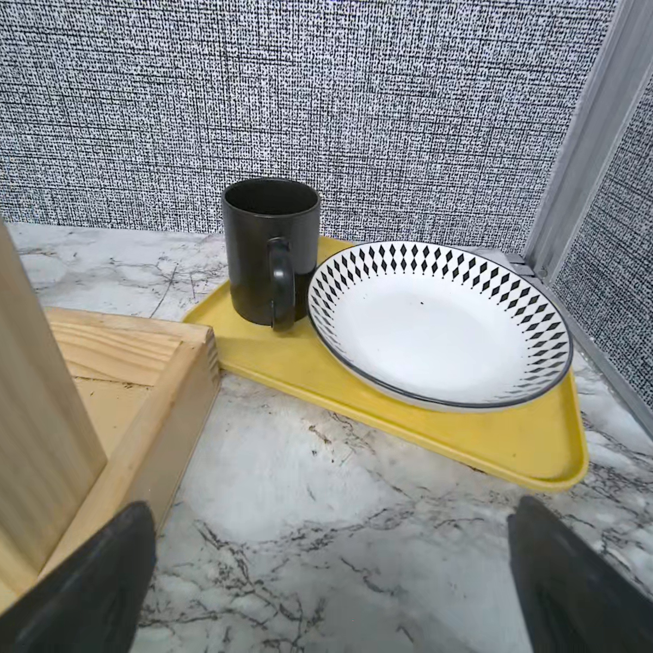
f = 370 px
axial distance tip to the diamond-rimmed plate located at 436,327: 8 inches
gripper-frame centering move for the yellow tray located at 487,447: right 4 inches, down 3 inches
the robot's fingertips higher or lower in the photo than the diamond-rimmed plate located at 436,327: lower
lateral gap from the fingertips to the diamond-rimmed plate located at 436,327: right 4 inches
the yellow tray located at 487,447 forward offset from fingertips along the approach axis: 4 inches
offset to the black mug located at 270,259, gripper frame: left 2 inches, up 0 inches, forward 7 inches
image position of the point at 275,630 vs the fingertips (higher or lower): lower
